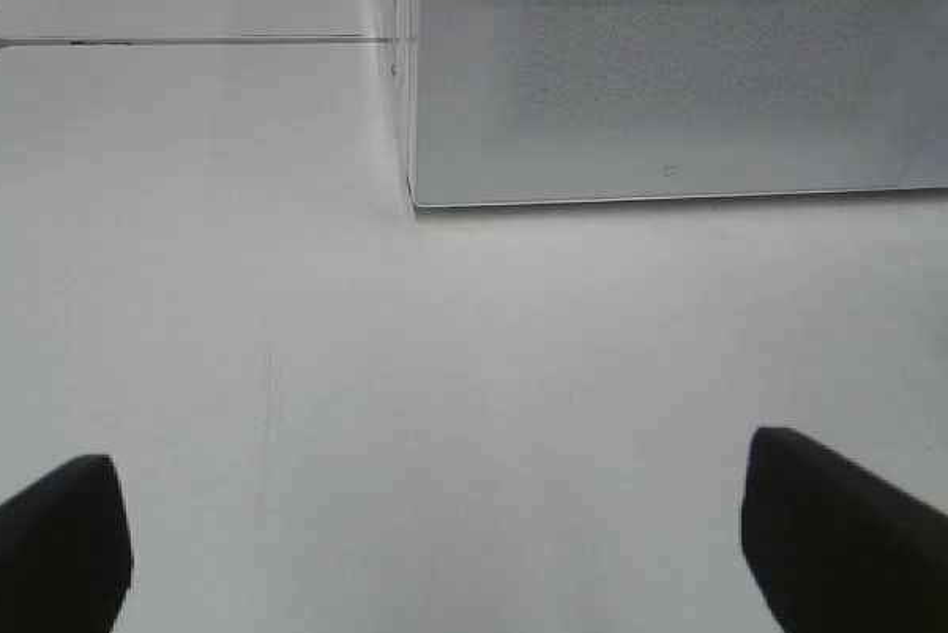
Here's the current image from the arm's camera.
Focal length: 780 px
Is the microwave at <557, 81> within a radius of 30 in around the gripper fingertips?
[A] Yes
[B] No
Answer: [A]
